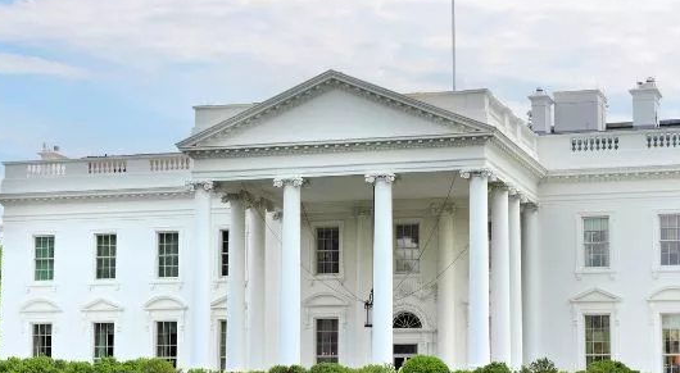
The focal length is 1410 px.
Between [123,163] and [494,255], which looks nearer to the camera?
[494,255]

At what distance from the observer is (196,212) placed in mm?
46834

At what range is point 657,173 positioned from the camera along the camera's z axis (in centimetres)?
5011

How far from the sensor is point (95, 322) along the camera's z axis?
56.4 meters

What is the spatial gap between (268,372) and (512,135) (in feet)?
41.3

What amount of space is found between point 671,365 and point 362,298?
11440 mm

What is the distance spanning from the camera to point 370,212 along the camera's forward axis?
51870mm

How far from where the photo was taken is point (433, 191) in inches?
1959

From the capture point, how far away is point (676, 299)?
163 feet

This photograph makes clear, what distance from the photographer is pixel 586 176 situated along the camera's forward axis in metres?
50.9

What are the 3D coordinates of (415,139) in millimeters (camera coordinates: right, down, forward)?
(2371, -1499, 44421)

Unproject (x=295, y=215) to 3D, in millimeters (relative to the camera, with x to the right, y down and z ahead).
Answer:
(-1442, 961, 45922)

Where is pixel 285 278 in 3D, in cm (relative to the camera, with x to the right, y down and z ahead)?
(-176, 299, 4563)

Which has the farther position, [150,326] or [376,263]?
[150,326]

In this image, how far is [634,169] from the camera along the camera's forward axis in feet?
165

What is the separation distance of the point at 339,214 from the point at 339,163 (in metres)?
7.21

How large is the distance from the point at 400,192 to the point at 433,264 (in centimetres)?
323

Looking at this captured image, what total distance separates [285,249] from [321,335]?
818 cm

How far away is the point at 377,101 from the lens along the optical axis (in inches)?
1783

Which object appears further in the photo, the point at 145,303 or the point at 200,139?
the point at 145,303

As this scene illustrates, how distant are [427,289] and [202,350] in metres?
9.53
